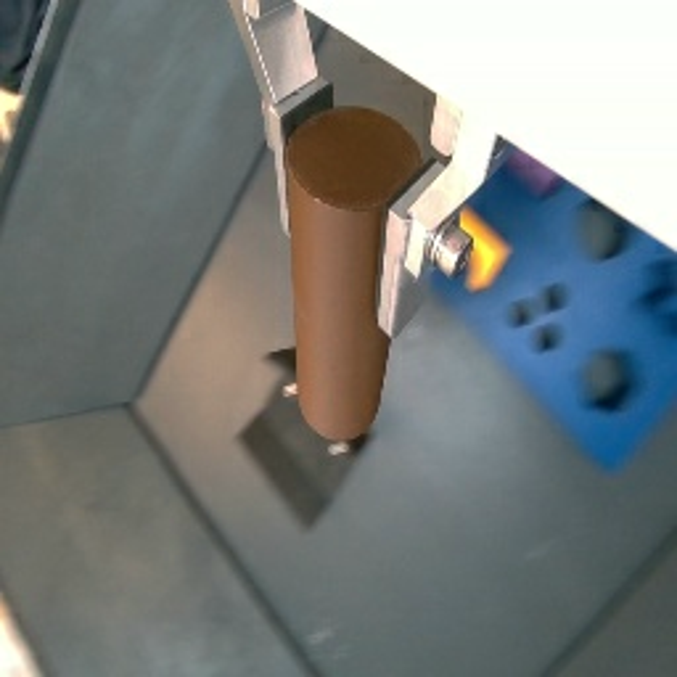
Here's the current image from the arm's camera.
measured depth of the surface at (612, 466) (centimeters) = 34.7
nearer item, the surface at (252, 199) vs the surface at (427, 101) = surface at (427, 101)
the surface at (440, 321) ↔ the surface at (421, 538) distance (centimeters) = 18.1
further back: the surface at (91, 96) or the surface at (495, 294) = surface at (91, 96)
distance from camera to the surface at (440, 321) (centimeters) = 43.9
